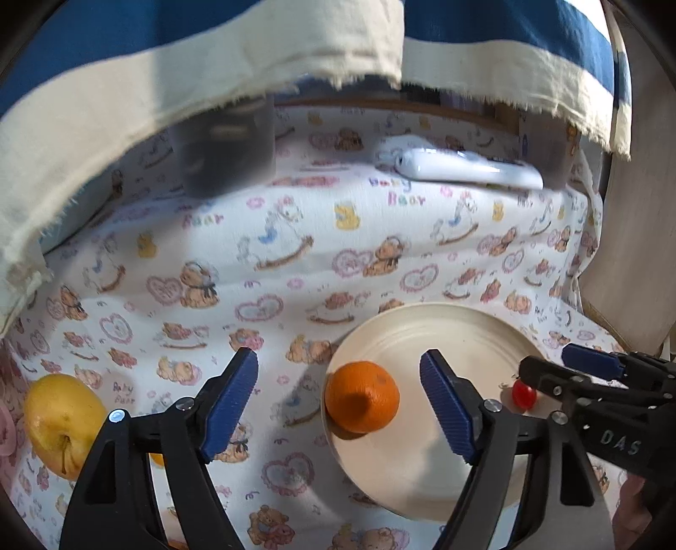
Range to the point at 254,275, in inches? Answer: Around 6.4 inches.
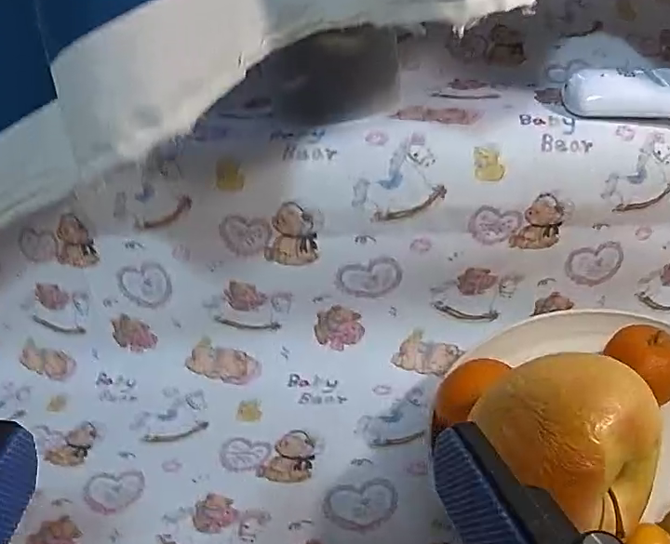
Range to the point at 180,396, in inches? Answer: Around 13.4 inches.
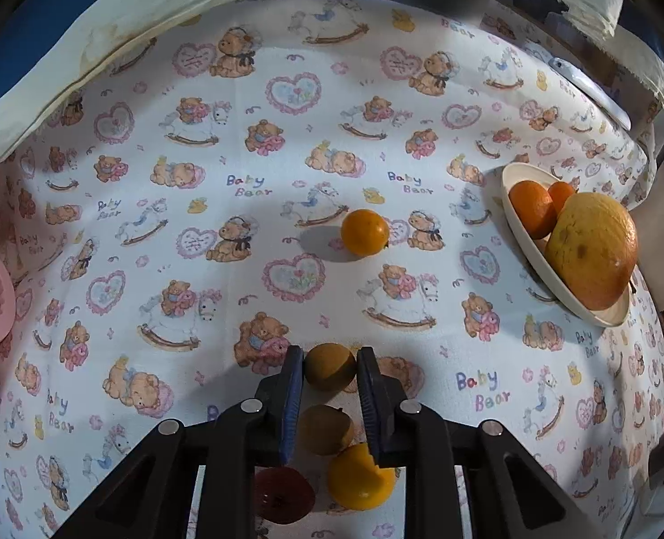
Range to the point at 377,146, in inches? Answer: Around 8.3 inches.
